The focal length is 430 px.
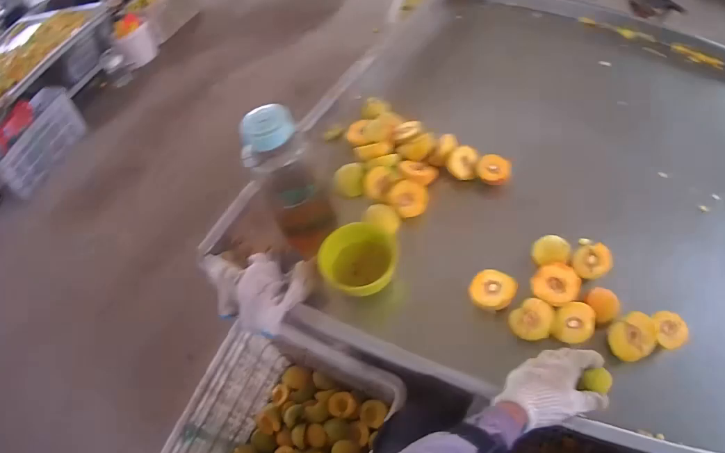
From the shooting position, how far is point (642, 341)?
478mm

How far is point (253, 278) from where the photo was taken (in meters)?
0.609

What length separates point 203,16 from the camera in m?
2.336

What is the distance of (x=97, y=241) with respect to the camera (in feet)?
6.591

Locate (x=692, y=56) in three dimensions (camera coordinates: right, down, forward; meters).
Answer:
(0.907, -0.470, 0.850)

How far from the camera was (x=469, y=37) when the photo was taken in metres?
1.004

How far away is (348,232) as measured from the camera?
25.95 inches

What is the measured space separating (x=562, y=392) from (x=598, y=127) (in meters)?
0.583

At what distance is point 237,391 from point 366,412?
0.277 metres

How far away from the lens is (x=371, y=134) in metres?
0.814

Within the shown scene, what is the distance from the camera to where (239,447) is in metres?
0.878

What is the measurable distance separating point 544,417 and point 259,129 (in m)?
0.495

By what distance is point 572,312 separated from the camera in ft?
1.754

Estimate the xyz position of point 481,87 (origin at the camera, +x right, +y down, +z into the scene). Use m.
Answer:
(0.258, -0.307, 0.880)

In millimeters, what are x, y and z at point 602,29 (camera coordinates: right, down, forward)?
(647, -540, 943)

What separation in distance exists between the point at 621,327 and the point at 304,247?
52.5cm
